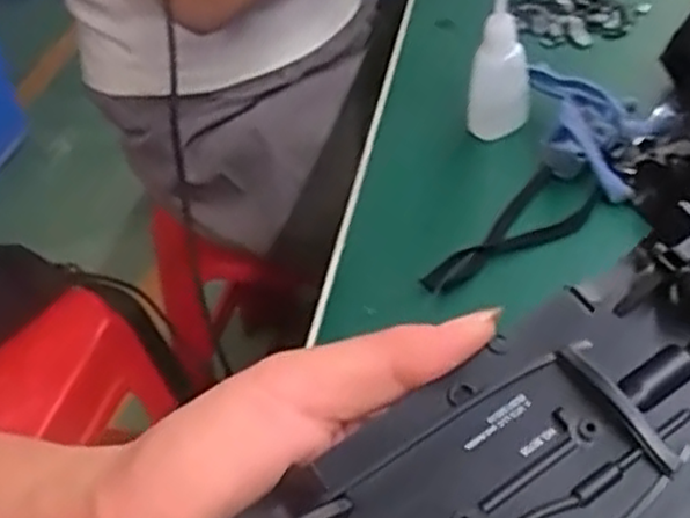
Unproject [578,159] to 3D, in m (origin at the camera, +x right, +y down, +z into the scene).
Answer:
(0.116, -0.050, 0.417)

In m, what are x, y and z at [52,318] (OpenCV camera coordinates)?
(-0.281, 0.058, 0.834)

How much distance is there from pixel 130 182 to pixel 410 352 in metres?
1.62

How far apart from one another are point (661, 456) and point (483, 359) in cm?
4.9

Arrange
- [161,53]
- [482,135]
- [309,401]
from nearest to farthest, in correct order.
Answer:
[309,401] < [482,135] < [161,53]

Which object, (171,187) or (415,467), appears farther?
(171,187)

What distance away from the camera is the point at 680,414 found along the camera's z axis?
0.20m

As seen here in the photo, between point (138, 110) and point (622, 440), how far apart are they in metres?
0.69

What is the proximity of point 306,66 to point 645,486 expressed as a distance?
0.65 metres

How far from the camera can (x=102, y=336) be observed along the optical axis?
0.83m

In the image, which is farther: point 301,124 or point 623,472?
point 301,124

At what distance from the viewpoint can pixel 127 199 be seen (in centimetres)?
177.0

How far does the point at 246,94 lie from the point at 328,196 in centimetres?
13.2

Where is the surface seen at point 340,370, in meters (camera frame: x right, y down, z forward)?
(-0.001, 0.028, 0.214)

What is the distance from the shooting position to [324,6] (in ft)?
2.60

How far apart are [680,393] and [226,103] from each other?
0.67 metres

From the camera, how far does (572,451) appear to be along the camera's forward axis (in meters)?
0.20

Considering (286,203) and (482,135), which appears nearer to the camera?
(482,135)

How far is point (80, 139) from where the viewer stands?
177.8cm

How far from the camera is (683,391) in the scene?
203 millimetres

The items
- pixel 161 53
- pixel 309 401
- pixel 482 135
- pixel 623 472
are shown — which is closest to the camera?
pixel 623 472

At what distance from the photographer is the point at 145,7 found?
75.8cm

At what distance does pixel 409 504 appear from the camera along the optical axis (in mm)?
196
